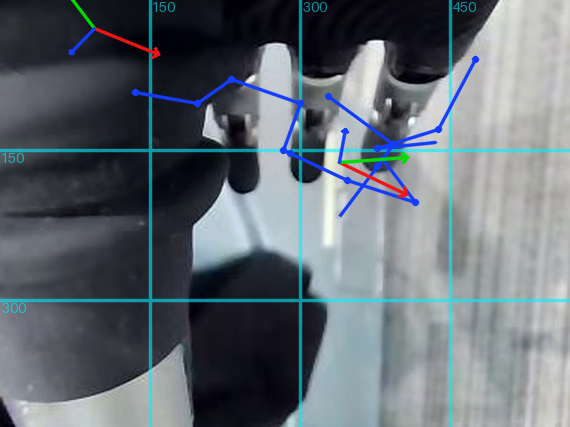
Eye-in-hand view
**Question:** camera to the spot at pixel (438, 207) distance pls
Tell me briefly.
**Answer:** It's about 55.7 cm away.

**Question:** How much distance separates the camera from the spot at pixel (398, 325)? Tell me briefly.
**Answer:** The depth is 56.8 cm.

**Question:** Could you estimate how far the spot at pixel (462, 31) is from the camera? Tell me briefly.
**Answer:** It's 9.7 cm away.

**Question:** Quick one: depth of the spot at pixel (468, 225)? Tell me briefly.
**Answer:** I'd estimate 54.1 cm.

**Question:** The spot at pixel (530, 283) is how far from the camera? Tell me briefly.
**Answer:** Somewhere near 50.9 cm.

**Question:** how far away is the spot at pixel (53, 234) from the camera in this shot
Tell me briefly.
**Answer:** About 7.1 cm.

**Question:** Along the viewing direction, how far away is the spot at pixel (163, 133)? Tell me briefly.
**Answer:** Its depth is about 7.2 cm.

